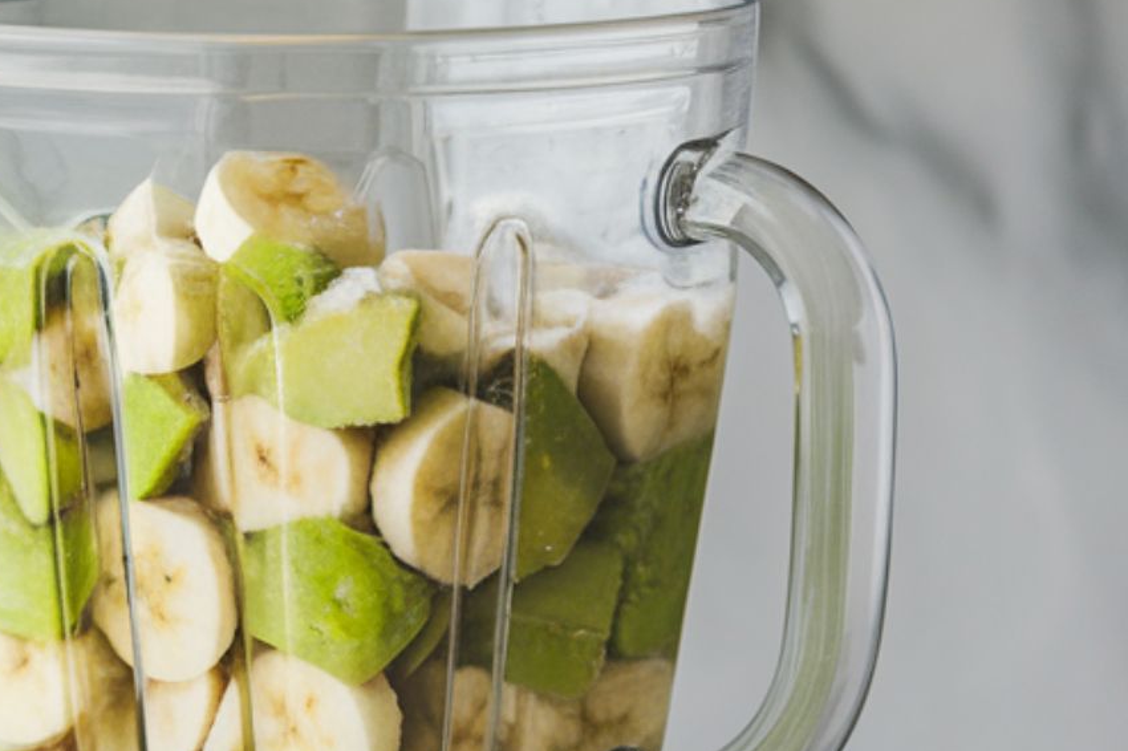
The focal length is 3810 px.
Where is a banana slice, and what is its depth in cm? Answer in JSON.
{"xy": [442, 483], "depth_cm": 67.0}
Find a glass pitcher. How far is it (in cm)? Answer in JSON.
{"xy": [366, 455], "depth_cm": 66.9}
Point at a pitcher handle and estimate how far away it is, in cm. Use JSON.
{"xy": [818, 515], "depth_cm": 69.4}
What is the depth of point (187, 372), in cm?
67.9
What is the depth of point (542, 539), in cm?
69.0
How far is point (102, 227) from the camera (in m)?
0.689
